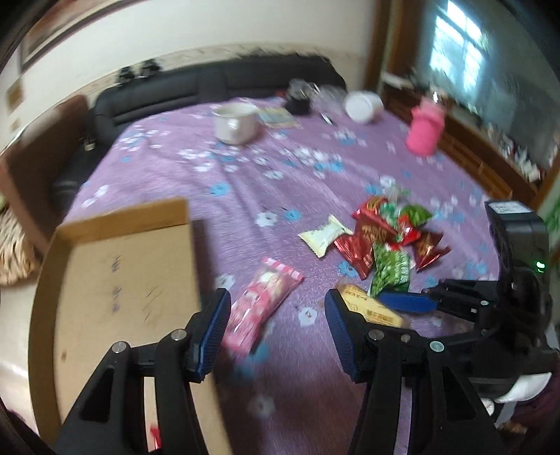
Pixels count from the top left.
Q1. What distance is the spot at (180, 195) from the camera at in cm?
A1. 26.9 cm

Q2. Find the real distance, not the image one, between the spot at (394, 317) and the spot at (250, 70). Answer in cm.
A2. 148.4 cm

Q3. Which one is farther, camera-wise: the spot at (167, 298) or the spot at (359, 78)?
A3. The spot at (359, 78)

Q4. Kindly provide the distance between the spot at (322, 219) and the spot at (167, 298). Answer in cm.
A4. 19.1 cm

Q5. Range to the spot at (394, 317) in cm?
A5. 16.5 cm

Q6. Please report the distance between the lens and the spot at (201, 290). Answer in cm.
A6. 18.7 cm

